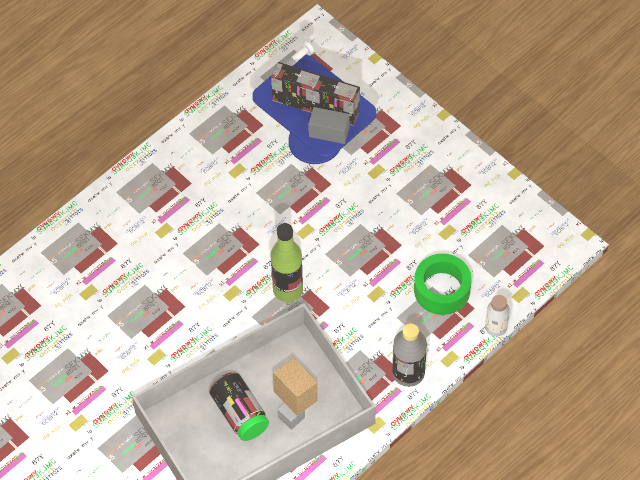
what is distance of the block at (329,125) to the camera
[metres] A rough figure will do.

4.2m

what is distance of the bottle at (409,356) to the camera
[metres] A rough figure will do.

4.0m

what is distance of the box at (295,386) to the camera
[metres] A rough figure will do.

4.0m

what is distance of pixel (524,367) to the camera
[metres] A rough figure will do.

5.0m

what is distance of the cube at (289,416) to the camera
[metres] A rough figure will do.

4.0m

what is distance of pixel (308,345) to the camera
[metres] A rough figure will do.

4.1m

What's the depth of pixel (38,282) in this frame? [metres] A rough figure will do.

4.2m

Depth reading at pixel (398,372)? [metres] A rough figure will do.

4.1m

